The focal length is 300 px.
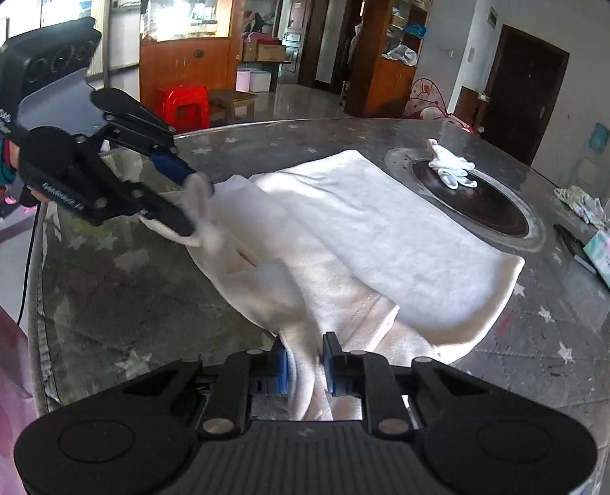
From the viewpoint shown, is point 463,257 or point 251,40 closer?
point 463,257

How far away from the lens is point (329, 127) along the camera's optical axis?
554 mm

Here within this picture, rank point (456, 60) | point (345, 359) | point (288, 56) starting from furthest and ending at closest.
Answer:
point (288, 56) → point (456, 60) → point (345, 359)

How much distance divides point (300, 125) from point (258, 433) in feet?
1.824

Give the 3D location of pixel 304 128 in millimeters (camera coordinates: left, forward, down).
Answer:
(2, 525, -221)

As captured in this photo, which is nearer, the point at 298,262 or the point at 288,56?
the point at 298,262

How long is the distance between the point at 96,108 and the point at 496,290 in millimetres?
388

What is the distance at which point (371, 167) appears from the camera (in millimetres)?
390

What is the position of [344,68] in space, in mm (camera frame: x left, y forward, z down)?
(-571, 3792, -2639)

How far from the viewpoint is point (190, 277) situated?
0.699 feet

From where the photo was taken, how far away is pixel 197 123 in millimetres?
1699

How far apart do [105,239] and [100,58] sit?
155.2cm

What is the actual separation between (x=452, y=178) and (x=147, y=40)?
1.978m

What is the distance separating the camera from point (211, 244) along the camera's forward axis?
8.34 inches

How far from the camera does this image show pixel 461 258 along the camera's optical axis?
0.903 feet

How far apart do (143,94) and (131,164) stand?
1.726 m

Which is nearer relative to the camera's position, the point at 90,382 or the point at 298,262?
the point at 90,382

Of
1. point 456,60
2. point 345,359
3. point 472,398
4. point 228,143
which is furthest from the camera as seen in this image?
point 456,60

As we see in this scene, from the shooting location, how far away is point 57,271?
0.190m

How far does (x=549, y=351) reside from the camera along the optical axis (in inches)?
7.90

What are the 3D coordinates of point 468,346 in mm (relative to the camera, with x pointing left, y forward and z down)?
(-115, 177, 68)

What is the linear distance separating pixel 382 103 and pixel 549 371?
3.636 meters

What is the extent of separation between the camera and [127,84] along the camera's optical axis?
139.0cm
